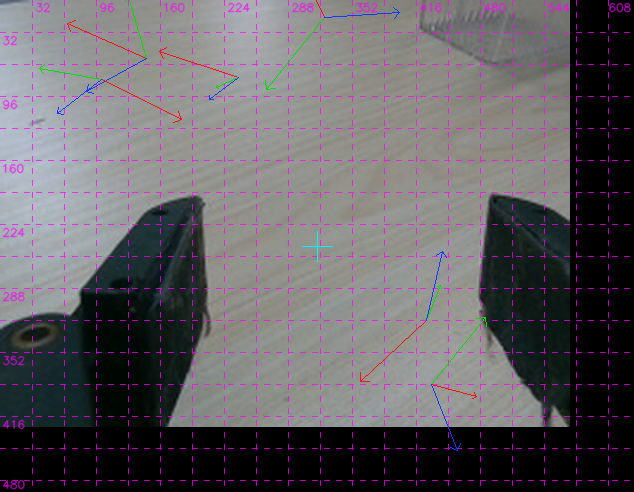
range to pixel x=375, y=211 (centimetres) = 23.0
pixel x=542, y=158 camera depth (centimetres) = 26.5
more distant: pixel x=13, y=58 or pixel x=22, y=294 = pixel x=13, y=58
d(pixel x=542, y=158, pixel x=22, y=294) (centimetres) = 24.8
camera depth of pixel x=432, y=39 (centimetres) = 38.2
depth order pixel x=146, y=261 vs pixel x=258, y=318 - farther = pixel x=258, y=318
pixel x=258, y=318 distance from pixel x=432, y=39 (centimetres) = 28.7
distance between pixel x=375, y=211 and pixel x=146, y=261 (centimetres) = 16.5
